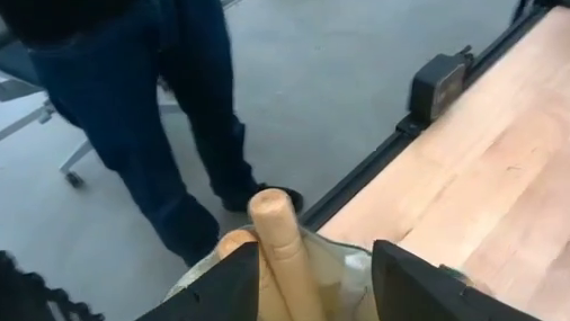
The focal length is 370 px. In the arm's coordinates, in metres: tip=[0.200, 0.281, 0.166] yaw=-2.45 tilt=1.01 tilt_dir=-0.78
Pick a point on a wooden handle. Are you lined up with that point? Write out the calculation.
Wooden handle: pixel (288, 272)
Spot straight below the gripper: (326, 309)
Error right in the image ≈ -0.013 m
Error up in the image ≈ 0.011 m
Image right, in the arm's axes = (cos(yaw), sin(yaw)) = (cos(-2.45), sin(-2.45)) = (-0.770, -0.638)
Image up, in the arm's axes = (-sin(yaw), cos(yaw)) = (0.638, -0.770)
Move = error right * image right + error up * image up = -0.013 * (-0.770, -0.638) + 0.011 * (0.638, -0.770) = (0.017, 0.000) m
Target = tip + move = (0.200, 0.281) + (0.017, 0.000) = (0.217, 0.281) m
Length of the move = sqrt(0.017^2 + 0.000^2) = 0.017 m
Lined up (within 0.02 m)? 0.017 < 0.02, so yes
